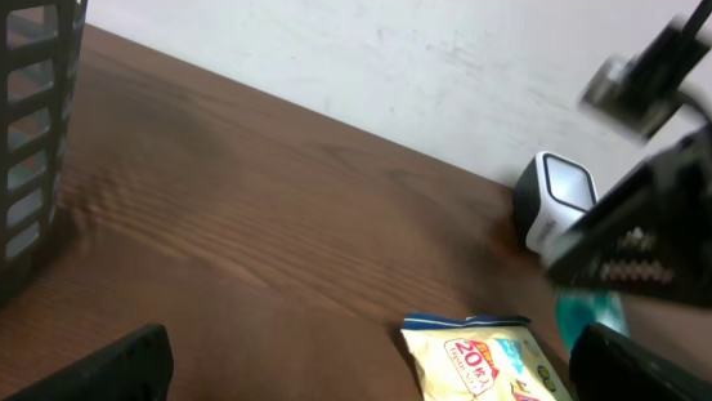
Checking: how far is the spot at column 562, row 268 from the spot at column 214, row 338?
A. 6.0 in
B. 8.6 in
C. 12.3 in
B. 8.6 in
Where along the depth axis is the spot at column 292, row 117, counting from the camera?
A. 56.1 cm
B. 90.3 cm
A. 56.1 cm
